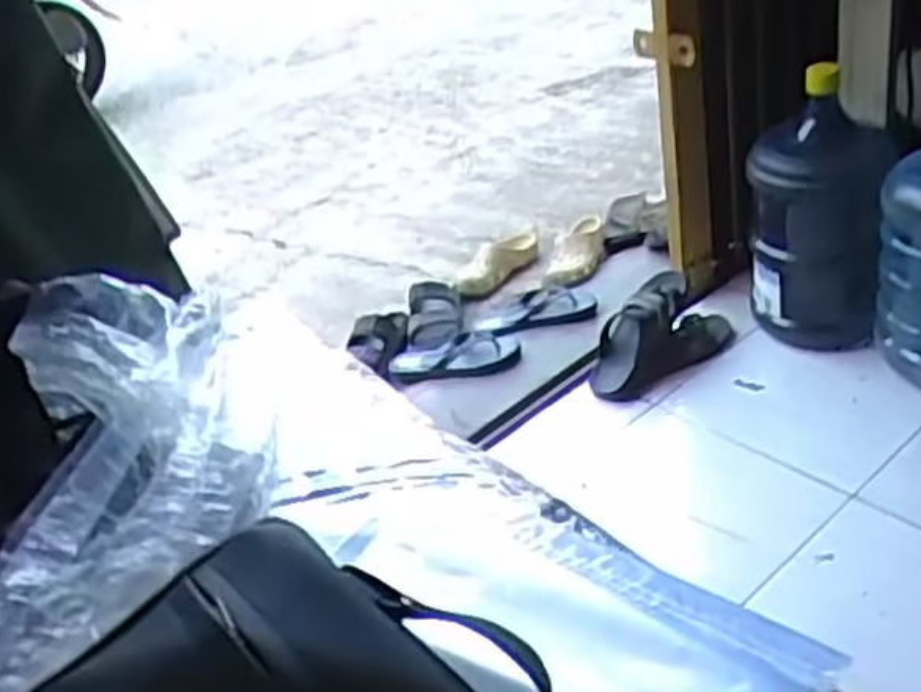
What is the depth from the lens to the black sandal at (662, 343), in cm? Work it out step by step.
Edge pixels: (592, 390), (726, 318)
True span parallel to the image plane ~ 27.9 cm
Span in the image = sqrt((726 - 592)**2 + (390 - 318)**2) = 152 px
Focal length ~ 1030 px
Distance = focal length * true span / span in the image = 1030 * 27.9 / 152 = 189.1 cm
